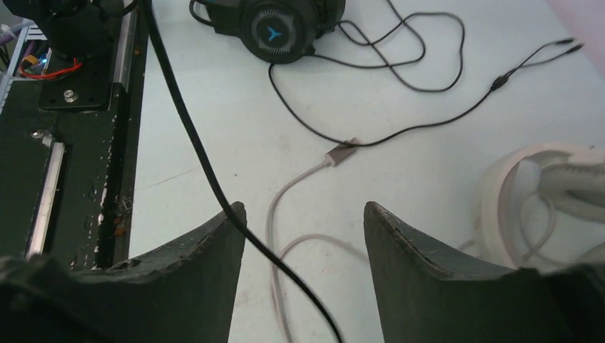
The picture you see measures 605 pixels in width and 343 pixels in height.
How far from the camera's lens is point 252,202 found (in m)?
0.332

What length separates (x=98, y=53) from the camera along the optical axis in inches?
14.99

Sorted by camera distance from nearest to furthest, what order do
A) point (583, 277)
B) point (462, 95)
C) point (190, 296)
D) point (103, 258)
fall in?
point (583, 277) → point (190, 296) → point (103, 258) → point (462, 95)

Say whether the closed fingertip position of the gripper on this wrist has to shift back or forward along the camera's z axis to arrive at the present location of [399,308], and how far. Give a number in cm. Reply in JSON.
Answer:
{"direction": "back", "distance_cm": 5.8}

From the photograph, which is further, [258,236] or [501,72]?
[501,72]

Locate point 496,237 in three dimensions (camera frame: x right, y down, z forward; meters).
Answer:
(0.184, 0.063, 0.292)

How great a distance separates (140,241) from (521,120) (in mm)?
510

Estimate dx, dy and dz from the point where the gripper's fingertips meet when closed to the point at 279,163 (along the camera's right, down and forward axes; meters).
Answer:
(-0.029, -0.028, 0.207)

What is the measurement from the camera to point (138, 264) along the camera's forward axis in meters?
0.078

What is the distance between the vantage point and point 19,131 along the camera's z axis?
1.090 ft

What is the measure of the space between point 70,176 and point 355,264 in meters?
0.312

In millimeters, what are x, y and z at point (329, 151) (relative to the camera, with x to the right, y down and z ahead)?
(29, -25, 372)

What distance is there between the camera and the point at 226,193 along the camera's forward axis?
333 mm

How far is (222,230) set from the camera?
0.108 meters

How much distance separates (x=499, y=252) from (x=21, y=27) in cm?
62.6

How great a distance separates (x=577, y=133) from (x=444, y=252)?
0.503 metres

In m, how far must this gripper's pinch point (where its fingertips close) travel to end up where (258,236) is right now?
0.180

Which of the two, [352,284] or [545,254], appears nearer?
[352,284]

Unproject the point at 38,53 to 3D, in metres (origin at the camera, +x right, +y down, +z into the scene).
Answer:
(-0.336, -0.149, 0.383)

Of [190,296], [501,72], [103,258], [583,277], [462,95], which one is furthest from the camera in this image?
[501,72]

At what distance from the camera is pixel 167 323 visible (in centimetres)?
6.5

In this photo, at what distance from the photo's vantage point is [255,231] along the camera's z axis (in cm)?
31.8

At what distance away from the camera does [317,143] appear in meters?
0.375

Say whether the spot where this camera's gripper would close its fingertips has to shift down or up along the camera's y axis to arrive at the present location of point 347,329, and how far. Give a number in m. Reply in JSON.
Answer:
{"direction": "down", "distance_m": 0.131}

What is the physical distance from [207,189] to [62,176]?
15.0 centimetres

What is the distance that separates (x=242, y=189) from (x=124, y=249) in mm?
129

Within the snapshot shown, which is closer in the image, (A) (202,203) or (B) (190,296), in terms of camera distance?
(B) (190,296)
